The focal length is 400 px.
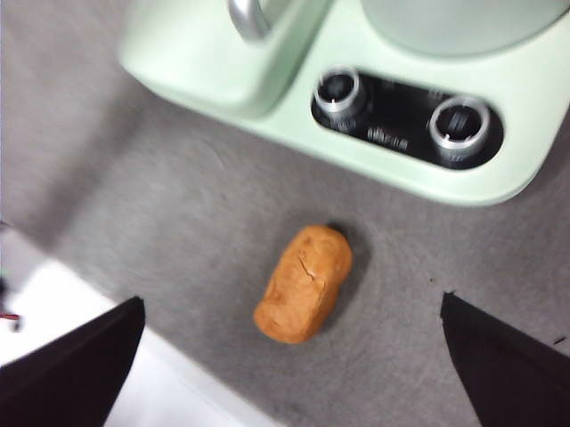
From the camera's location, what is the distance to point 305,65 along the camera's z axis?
31.3 centimetres

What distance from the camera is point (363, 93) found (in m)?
0.279

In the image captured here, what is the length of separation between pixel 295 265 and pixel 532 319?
0.162 m

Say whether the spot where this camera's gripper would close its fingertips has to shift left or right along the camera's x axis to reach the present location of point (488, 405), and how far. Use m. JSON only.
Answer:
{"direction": "right", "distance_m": 0.047}

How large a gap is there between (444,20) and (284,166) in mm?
178

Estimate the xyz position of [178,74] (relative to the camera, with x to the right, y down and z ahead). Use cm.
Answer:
(-9.2, -11.1, 32.5)

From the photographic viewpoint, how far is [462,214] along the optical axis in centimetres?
29.9

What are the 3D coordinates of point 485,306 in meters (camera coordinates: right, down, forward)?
(0.134, 0.066, 0.281)

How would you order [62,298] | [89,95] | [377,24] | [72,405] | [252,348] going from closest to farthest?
[72,405] < [377,24] < [252,348] < [62,298] < [89,95]

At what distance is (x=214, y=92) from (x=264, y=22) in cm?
6.3

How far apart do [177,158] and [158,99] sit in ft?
0.268

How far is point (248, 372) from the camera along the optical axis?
337 millimetres

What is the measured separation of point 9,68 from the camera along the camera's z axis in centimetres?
57.4

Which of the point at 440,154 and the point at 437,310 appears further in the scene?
the point at 437,310

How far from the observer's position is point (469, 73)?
0.265 meters

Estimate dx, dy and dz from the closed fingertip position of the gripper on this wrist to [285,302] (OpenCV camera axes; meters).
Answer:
(-0.006, 0.035, 0.166)

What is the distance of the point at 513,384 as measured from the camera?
0.288ft

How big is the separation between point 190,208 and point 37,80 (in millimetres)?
329

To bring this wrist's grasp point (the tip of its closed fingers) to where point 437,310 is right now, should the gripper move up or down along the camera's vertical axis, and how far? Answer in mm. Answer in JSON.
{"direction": "down", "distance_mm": 41}

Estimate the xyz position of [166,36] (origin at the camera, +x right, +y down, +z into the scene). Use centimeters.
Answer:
(-10.5, -14.7, 33.8)

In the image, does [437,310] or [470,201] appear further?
[437,310]

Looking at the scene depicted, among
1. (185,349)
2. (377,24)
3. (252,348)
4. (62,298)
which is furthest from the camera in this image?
(62,298)

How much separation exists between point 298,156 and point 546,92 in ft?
0.629

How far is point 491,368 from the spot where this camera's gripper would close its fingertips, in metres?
0.054

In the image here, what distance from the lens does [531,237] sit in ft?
0.915

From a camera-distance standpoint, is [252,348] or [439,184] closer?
[439,184]

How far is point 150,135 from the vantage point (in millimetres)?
440
